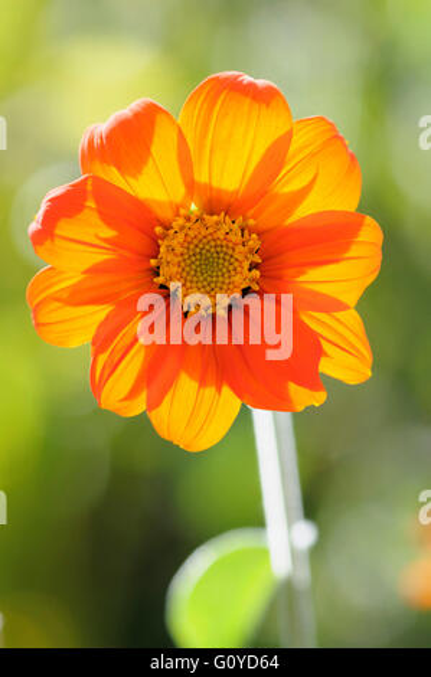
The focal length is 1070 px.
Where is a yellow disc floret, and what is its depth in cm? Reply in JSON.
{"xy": [208, 255], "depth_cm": 21.4}
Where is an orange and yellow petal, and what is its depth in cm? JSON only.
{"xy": [235, 140], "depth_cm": 20.3}
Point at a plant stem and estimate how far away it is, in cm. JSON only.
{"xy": [284, 525], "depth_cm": 21.9}
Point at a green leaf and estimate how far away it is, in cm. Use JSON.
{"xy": [221, 591], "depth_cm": 23.5}
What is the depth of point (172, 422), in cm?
21.0
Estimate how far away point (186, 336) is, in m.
0.212
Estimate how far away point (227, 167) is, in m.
0.204
